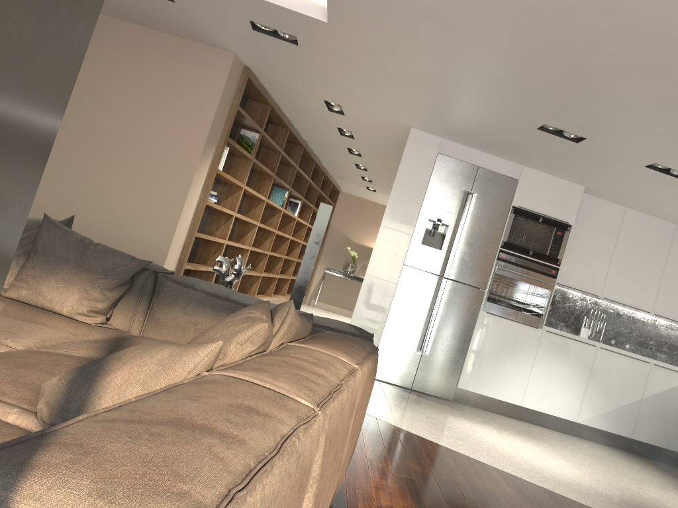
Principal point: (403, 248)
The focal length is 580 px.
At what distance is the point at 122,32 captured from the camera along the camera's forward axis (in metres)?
5.26

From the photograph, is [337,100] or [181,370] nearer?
[181,370]

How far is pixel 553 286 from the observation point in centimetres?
597

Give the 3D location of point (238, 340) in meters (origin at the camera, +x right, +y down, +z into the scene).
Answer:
(-0.46, 0.26, 1.61)

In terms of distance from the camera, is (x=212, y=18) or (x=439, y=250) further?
(x=439, y=250)

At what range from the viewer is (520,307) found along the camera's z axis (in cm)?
593

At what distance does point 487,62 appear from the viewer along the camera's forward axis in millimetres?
3769

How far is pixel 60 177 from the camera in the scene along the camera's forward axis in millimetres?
5178

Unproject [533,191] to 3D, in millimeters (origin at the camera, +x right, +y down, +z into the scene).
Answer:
(1336, -582, 5970)

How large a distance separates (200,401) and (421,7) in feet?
9.48

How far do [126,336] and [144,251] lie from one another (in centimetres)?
279

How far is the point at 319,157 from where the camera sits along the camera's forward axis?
9180 millimetres

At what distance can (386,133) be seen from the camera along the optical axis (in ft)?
21.0

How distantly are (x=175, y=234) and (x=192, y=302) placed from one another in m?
2.71

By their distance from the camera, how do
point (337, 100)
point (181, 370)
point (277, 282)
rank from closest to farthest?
point (181, 370), point (337, 100), point (277, 282)

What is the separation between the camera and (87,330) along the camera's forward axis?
2.39m

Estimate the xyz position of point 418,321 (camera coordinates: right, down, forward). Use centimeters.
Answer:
(16, 73, 578)

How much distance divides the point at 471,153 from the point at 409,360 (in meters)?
2.17

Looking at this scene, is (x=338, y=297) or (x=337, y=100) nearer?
(x=337, y=100)

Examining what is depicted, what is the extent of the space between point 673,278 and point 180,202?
5.14 metres

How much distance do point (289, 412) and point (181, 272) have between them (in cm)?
464

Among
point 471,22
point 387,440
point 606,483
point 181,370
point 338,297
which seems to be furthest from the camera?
point 338,297

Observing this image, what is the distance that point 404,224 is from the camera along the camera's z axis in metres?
5.80
